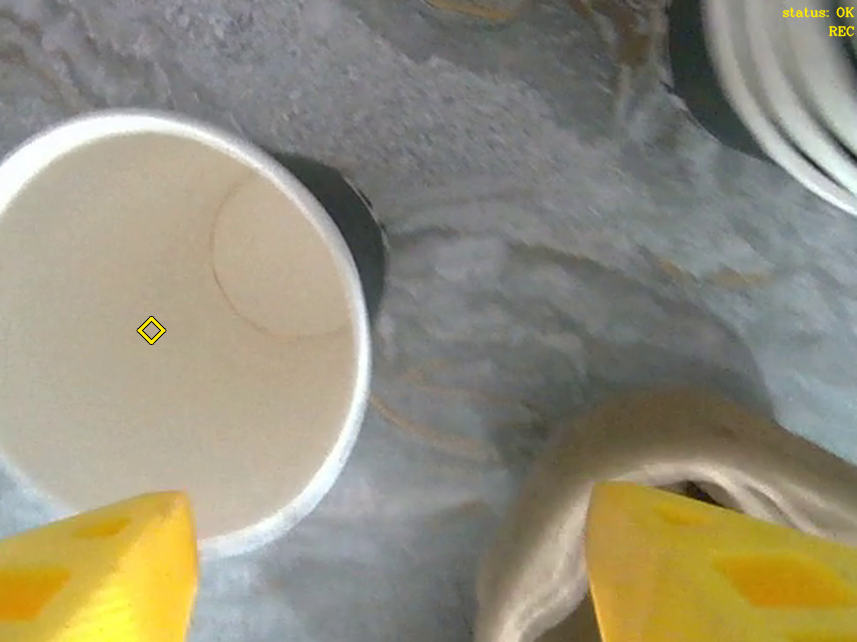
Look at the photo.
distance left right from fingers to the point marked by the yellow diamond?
6.4 centimeters left
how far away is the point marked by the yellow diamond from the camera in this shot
around 19.0 centimeters
